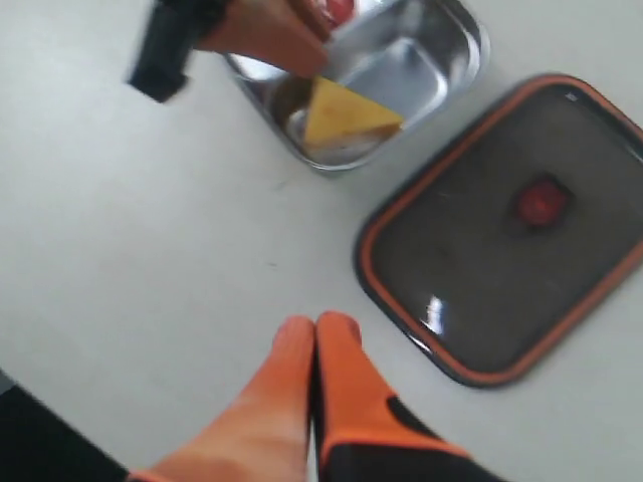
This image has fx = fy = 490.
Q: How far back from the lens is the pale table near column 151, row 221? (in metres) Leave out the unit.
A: 0.378
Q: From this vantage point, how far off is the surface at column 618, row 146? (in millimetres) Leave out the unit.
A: 371
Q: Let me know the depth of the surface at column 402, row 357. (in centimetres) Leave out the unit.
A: 35.3
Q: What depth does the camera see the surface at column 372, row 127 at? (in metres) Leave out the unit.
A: 0.351
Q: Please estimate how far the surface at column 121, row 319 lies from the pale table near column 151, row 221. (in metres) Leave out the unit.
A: 0.075
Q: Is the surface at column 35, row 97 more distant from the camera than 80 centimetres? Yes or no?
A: no
